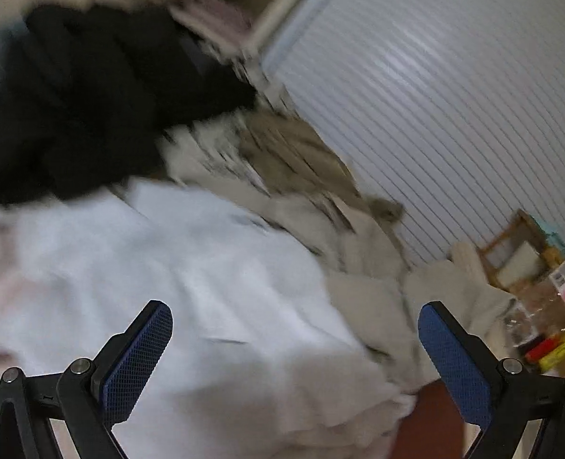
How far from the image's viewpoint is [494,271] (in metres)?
0.512

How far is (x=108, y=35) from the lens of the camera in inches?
10.96

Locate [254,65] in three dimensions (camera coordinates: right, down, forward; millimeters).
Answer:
(-65, -355, 564)

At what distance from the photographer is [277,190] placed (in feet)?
1.453

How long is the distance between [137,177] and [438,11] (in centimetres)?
59.8

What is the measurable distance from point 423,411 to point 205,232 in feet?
1.066

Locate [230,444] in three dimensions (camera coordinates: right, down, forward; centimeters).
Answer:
(-4.2, 16.4, 17.7)

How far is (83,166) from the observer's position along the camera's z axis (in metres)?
0.257

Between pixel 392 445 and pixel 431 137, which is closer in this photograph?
pixel 392 445

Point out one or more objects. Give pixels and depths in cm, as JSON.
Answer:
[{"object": "slatted white door", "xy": [459, 93], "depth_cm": 45.0}, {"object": "white garment", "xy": [181, 272], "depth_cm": 26.2}, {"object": "black garment", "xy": [81, 97], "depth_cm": 25.3}]

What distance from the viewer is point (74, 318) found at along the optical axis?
7.16 inches

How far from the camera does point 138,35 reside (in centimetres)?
32.8

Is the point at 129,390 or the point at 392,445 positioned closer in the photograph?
the point at 129,390

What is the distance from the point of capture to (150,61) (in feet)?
1.097

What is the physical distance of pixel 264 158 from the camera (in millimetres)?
473

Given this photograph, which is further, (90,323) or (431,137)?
(431,137)

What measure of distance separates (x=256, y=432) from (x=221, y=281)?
14.3cm

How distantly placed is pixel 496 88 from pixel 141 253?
2.115ft
